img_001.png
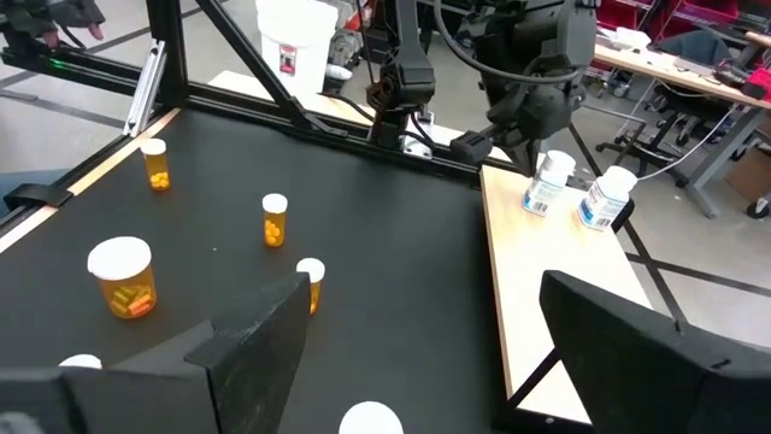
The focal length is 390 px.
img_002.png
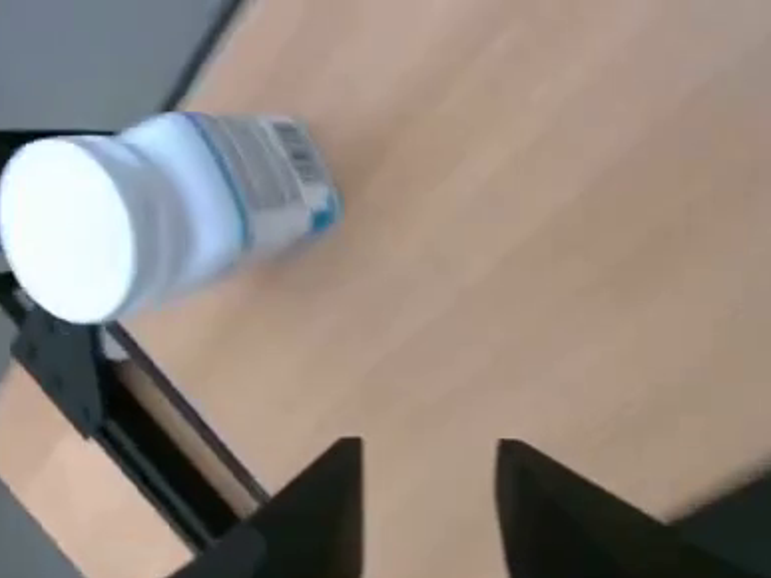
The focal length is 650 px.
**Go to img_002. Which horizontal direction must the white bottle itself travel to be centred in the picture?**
right

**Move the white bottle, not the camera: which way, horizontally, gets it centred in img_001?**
left

